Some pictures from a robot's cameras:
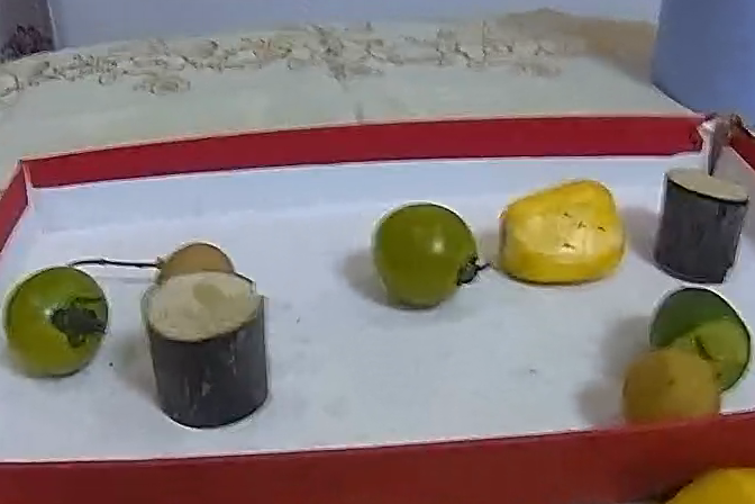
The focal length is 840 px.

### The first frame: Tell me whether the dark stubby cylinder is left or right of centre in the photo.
left

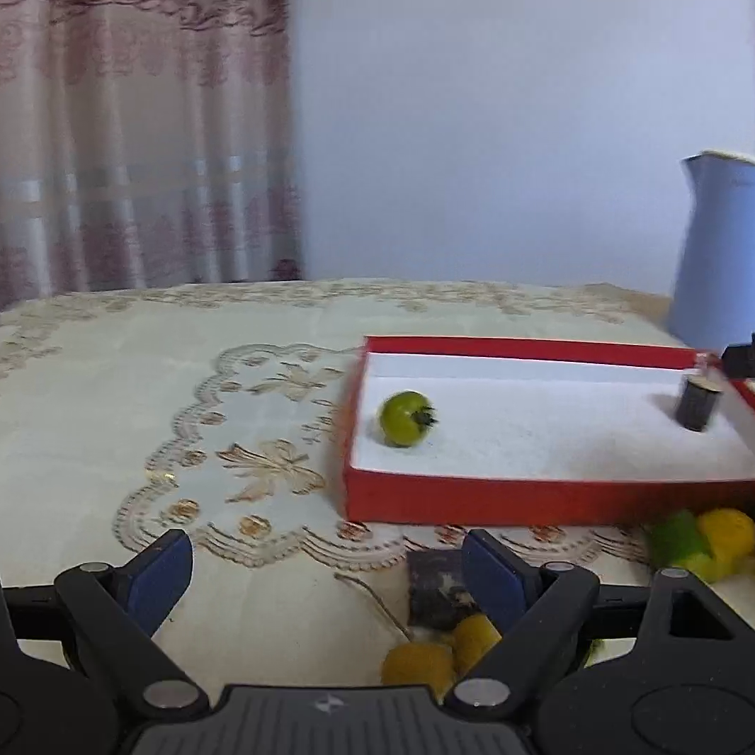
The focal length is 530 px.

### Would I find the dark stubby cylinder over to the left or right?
right

